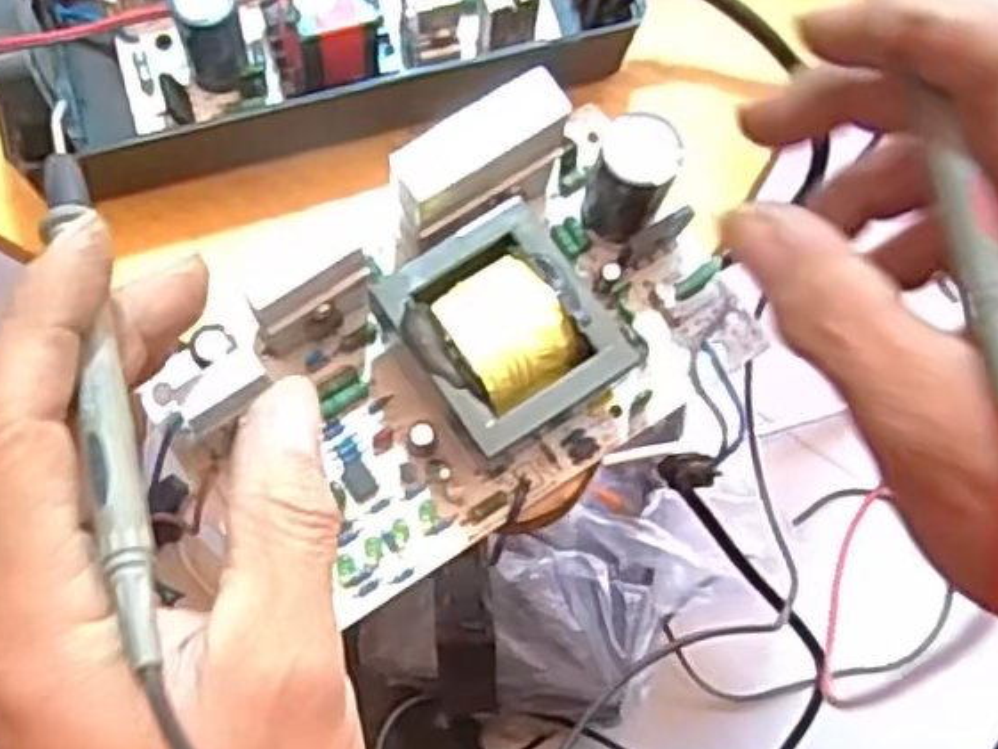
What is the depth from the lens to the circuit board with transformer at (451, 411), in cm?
29.2
